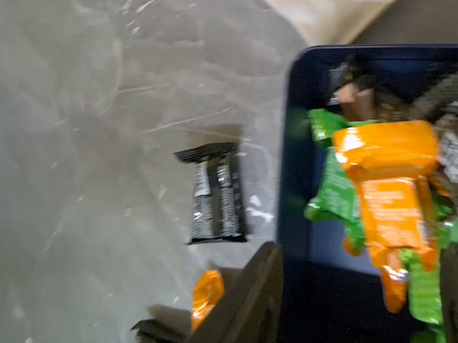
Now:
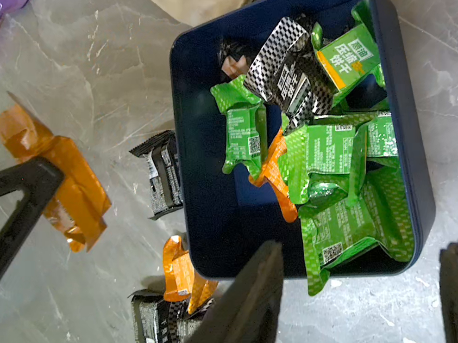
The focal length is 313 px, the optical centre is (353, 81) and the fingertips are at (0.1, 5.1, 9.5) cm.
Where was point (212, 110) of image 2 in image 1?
[307, 138]
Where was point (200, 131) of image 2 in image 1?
[294, 165]
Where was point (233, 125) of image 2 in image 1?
[335, 167]
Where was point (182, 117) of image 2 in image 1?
[285, 149]
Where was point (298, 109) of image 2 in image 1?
out of view
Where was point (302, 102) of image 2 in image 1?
out of view
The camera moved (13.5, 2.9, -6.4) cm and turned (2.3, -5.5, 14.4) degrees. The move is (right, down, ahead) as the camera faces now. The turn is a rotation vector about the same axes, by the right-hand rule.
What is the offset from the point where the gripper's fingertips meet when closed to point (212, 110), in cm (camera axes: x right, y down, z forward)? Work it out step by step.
Same point in image 1: (307, 138)
Lens distortion: small
Corrected for the turn = (307, 138) rotated by (-2.3, 5.5, -14.4) degrees = (354, 156)
Disparity in x = 354 - 212 = 142 px
Pixels from centre = 354 - 353 = 1 px
Depth = (focal length * move right - pixels from centre * move ahead) / disparity = (313 * 13.5 - 1 * (-6.4)) / 142 = (4225.5 - (-6.4)) / 142 = 4231.9 / 142 = 29.8 cm
Right of the camera ≈ -13.5 cm
Down from the camera ≈ 2.6 cm
From the fingertips = (right, down, depth) - fingertips = (-13.5, 2.6, 29.8) - (0.1, 5.1, 9.5) = (-13.6, -2.5, 20.3) cm
Is that point where the fingertips would close? no
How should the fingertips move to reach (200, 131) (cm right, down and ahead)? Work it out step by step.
Same point in image 1: (294, 165)
Lens distortion: small
Corrected for the turn = (294, 165) rotated by (-2.3, 5.5, -14.4) degrees = (348, 186)
Disparity in x = 348 - 200 = 148 px
Pixels from centre = 348 - 353 = -5 px
Depth = (focal length * move right - pixels from centre * move ahead) / disparity = (313 * 13.5 - (-5) * (-6.4)) / 148 = (4225.5 - 32) / 148 = 4193.5 / 148 = 28.3 cm
Right of the camera ≈ -13.9 cm
Down from the camera ≈ 4.3 cm
From the fingertips = (right, down, depth) - fingertips = (-13.9, 4.3, 28.3) - (0.1, 5.1, 9.5) = (-14.0, -0.8, 18.8) cm
Is that point where the fingertips would close? no
